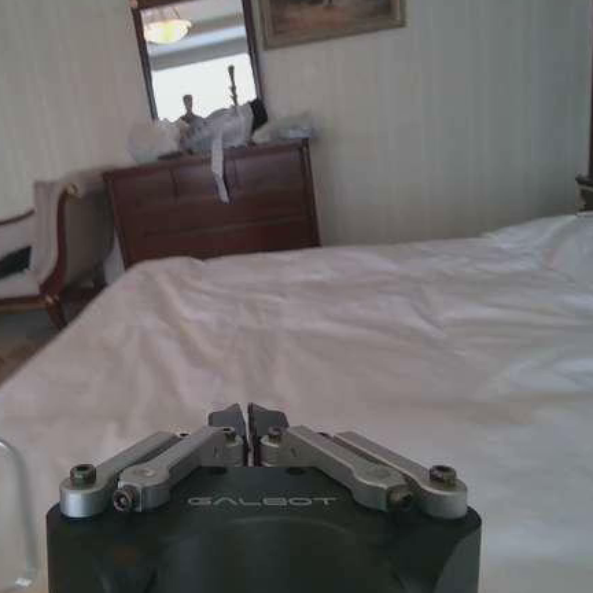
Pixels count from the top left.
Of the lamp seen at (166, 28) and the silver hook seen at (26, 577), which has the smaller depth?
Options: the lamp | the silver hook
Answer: the silver hook
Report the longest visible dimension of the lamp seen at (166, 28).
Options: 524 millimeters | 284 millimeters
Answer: 284 millimeters
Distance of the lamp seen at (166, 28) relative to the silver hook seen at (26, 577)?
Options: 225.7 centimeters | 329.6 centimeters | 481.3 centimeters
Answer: 329.6 centimeters
